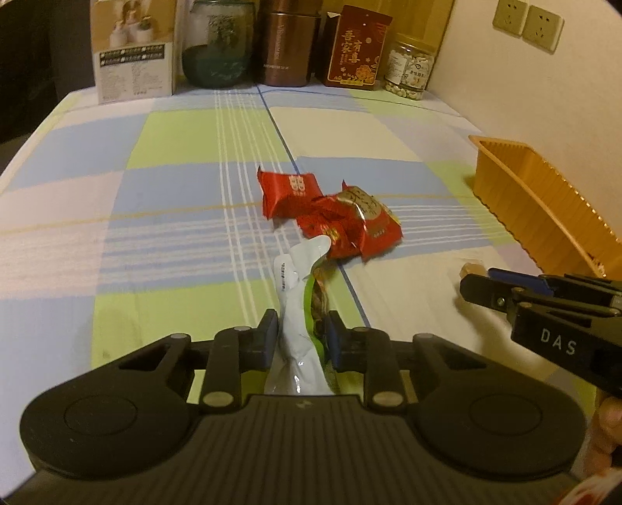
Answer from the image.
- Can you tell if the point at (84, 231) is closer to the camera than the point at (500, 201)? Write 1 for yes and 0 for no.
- 1
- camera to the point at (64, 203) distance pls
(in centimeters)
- 20.5 cm from the camera.
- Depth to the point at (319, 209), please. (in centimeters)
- Its depth is about 22.0 cm.
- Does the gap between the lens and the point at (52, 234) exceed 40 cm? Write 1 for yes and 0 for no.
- 0
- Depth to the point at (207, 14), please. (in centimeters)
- 32.7 cm.
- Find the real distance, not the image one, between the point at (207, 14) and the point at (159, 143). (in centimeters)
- I get 24.8 cm.
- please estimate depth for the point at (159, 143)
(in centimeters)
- Its depth is about 28.8 cm.
